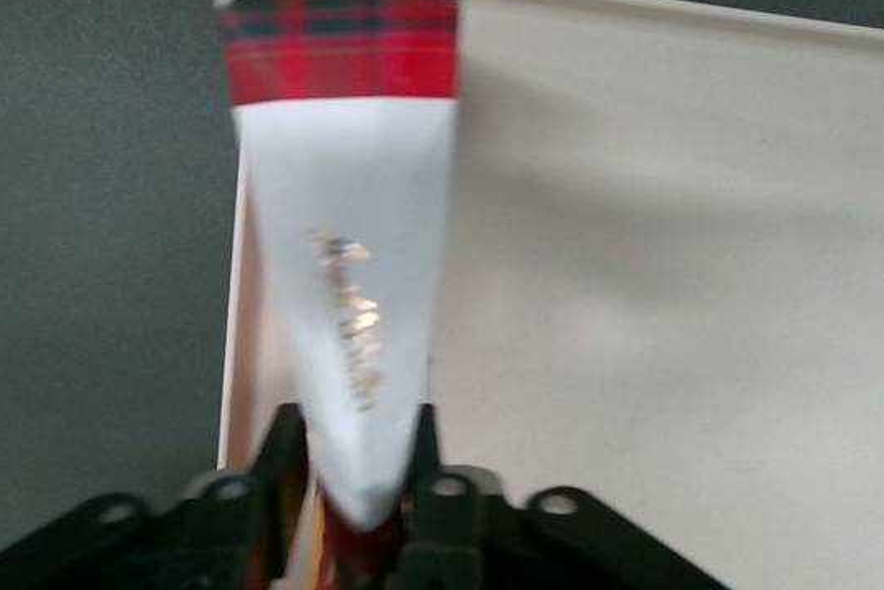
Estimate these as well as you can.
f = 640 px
the tray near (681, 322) sideways distance from gripper - right: 4.5 inches
TCP approach offset of the tray - 2.5 inches
